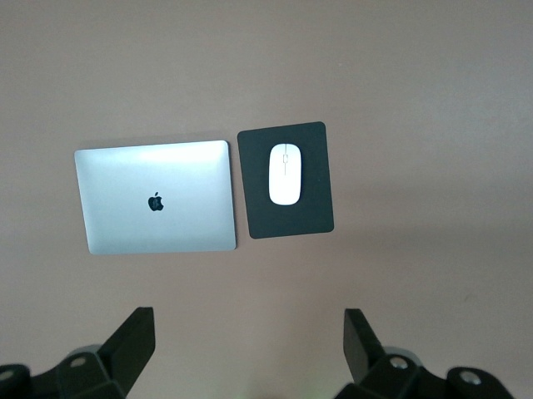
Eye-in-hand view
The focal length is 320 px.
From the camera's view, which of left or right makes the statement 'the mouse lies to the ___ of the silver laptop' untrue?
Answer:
Left.
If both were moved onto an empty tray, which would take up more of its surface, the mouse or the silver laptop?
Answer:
The silver laptop.
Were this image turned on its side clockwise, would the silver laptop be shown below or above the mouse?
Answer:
Above.
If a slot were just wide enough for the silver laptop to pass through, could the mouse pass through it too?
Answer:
Yes.
